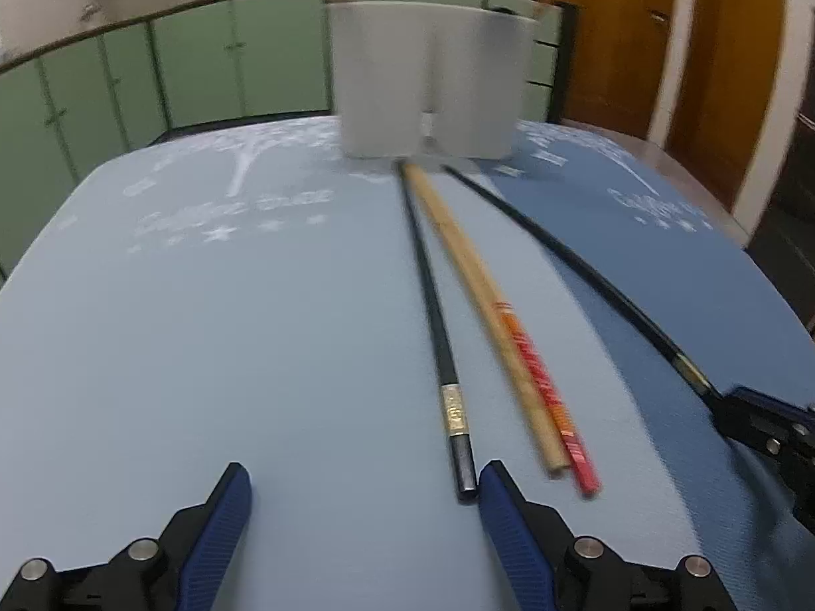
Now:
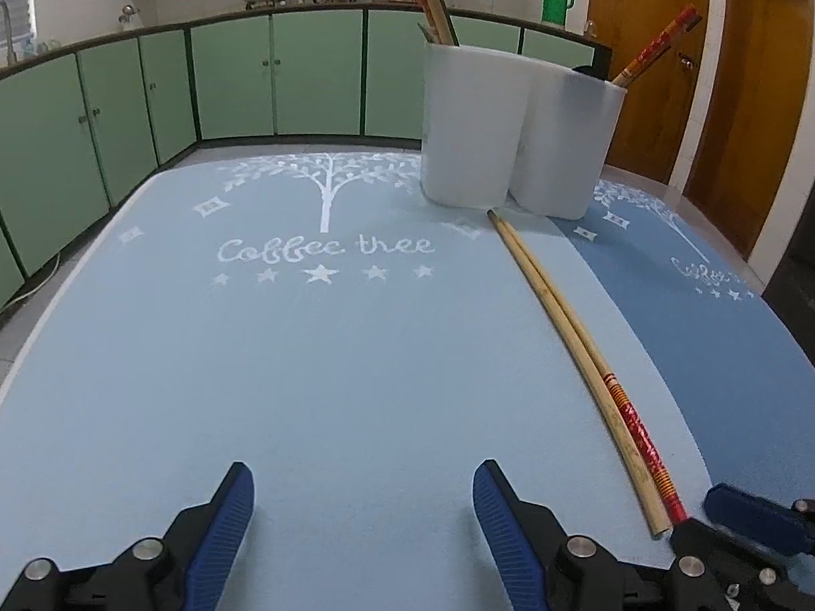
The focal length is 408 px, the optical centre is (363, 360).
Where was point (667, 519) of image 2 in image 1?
[563, 453]
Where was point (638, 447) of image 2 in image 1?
[531, 375]
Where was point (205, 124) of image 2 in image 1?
[174, 113]
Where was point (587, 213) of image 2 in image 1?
[513, 152]
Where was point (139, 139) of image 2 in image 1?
[108, 135]
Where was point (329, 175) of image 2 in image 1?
[251, 144]
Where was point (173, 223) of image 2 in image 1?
[106, 207]
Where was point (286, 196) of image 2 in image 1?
[207, 169]
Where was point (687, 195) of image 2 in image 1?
[667, 150]
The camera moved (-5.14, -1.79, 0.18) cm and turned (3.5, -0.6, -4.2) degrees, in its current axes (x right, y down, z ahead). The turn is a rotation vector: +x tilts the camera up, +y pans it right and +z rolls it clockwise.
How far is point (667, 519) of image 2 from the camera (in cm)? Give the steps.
Same point in image 1: (563, 453)
Lens distortion: too large to triangulate
Depth ≈ 11.8 cm
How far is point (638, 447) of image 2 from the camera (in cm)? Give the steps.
Same point in image 1: (531, 375)
Lens distortion: too large to triangulate
Depth ≈ 14.2 cm
